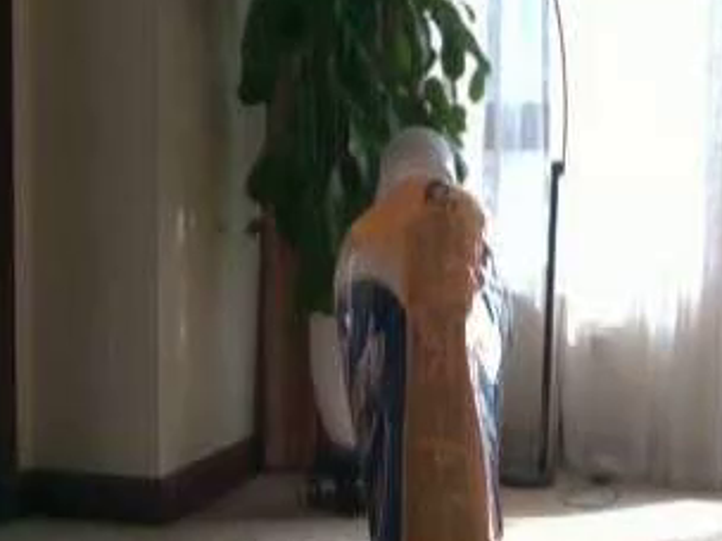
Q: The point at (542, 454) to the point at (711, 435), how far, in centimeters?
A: 54.2
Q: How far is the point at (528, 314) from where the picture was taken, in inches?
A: 103.5
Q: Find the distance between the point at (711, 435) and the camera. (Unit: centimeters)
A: 240.6
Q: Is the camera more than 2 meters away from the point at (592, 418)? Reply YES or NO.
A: YES
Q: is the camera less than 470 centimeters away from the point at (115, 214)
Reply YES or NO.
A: YES
